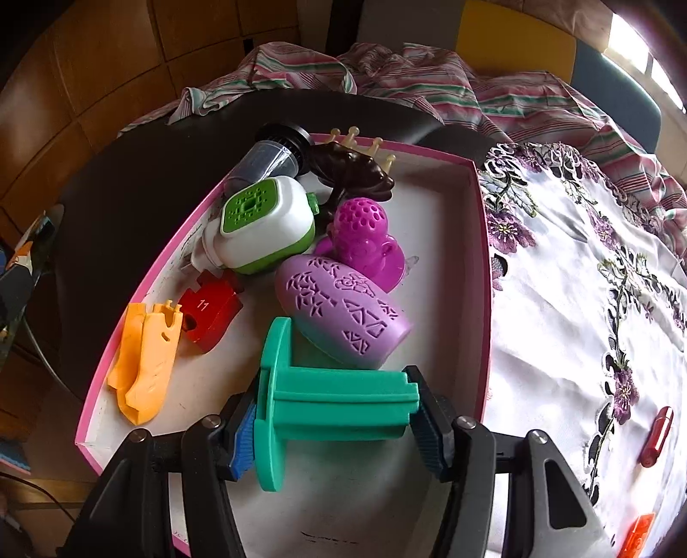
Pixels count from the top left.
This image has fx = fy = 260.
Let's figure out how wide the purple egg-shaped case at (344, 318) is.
3.9 cm

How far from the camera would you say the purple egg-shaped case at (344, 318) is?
11.2 cm

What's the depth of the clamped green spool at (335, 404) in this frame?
8.7 cm

